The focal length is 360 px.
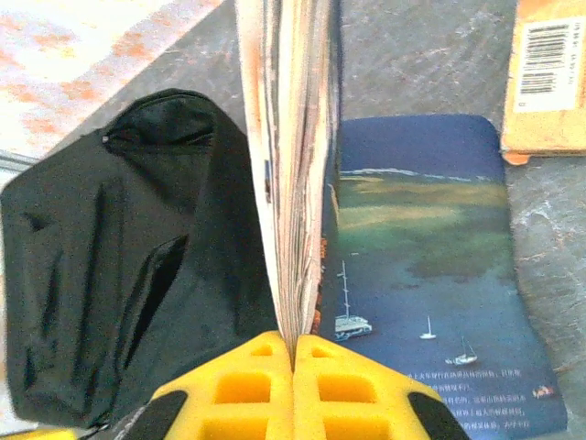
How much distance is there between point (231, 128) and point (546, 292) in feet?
0.854

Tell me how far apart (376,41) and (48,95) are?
1.808 ft

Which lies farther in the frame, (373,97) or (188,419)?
(373,97)

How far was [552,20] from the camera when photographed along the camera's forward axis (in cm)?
22.3

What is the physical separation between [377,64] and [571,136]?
0.166 m

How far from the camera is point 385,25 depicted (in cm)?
32.1

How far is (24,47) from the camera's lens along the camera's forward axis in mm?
490

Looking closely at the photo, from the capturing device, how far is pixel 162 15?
18.65 inches

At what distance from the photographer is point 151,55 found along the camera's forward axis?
531 mm

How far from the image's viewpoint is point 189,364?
288 millimetres

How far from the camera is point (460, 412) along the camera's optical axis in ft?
0.671

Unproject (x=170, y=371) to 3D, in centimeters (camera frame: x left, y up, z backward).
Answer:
(10.0, -12.3, -28.3)

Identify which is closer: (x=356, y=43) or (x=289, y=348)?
(x=289, y=348)

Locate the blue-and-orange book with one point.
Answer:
(288, 165)

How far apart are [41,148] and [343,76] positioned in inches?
26.98

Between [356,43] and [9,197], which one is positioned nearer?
[356,43]

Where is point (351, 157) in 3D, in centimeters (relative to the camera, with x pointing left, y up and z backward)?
(-4.3, 4.7, -28.0)

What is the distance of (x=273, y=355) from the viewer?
0.078 m
